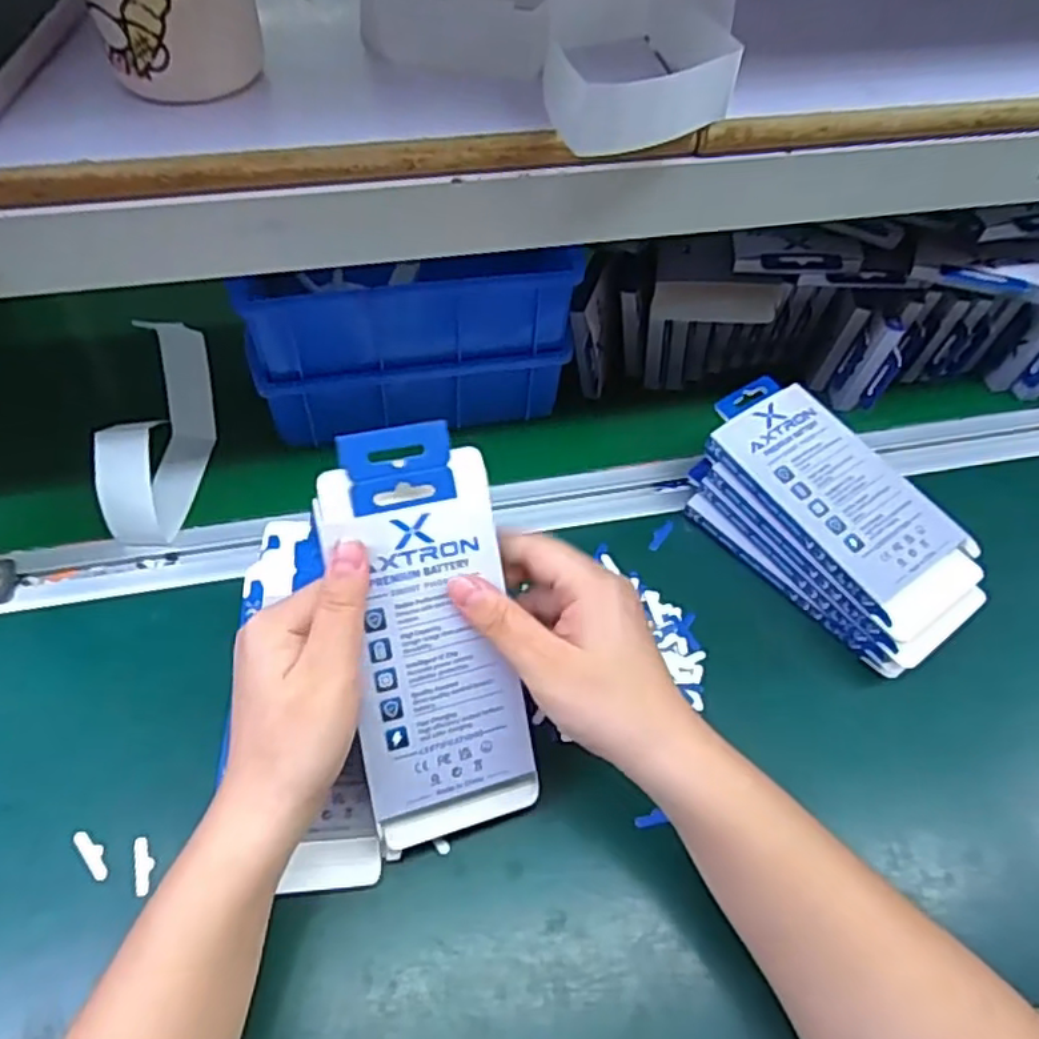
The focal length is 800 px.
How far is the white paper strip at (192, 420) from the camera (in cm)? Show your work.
Endpoints: (192, 328), (118, 541)
Real size ≈ 13.8 cm
Apparent size = √((192 - 118)² + (541 - 328)²) = 225 px
Depth = focal length · real size / apparent size = 800 · 13.8 / 225 = 49.1 cm
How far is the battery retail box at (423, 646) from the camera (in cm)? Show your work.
Endpoints: (385, 428), (469, 828)
Real size ≈ 18.6 cm
Apparent size = √((469 - 385)² + (828 - 428)²) = 409 px
Depth = focal length · real size / apparent size = 800 · 18.6 / 409 = 36.4 cm
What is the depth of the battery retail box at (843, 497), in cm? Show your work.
Endpoints: (750, 406), (948, 606)
Real size ≈ 16.4 cm
Apparent size = √((948 - 750)² + (606 - 406)²) = 281 px
Depth = focal length · real size / apparent size = 800 · 16.4 / 281 = 46.7 cm
